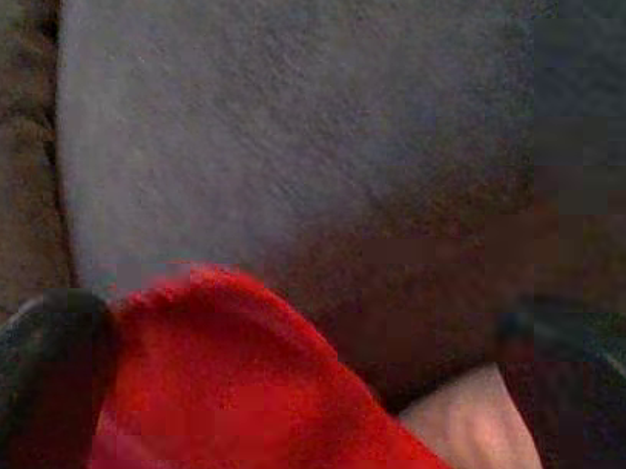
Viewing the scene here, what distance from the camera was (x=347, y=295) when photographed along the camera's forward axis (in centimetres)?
20.0

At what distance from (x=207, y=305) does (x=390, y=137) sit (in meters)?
0.09

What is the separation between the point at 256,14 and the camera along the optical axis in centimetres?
20.7

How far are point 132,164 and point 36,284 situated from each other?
67 mm

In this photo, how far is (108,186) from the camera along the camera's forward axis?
0.27 m

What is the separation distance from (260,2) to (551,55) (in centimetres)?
9.9

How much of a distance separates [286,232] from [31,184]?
14.9 cm

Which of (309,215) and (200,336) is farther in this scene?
(309,215)

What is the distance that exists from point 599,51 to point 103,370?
12.8 cm

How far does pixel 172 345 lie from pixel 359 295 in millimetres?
101

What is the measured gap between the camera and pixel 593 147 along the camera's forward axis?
0.516ft

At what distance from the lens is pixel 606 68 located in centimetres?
14.7

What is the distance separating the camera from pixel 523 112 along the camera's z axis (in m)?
0.16

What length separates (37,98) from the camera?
30.7cm

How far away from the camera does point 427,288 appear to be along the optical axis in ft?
0.63

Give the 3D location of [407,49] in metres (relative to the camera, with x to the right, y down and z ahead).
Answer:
(0.025, -0.049, 0.168)

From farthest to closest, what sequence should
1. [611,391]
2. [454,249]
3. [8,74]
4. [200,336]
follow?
1. [8,74]
2. [454,249]
3. [200,336]
4. [611,391]

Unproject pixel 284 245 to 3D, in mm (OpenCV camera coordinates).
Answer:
(-10, 4, 201)

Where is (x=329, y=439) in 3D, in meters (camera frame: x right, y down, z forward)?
(0.003, 0.037, 0.108)

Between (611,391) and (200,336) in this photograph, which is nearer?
(611,391)

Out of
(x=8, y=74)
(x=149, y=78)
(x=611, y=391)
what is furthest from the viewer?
(x=8, y=74)

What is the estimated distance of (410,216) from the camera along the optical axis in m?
0.18

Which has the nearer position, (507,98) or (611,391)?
(611,391)
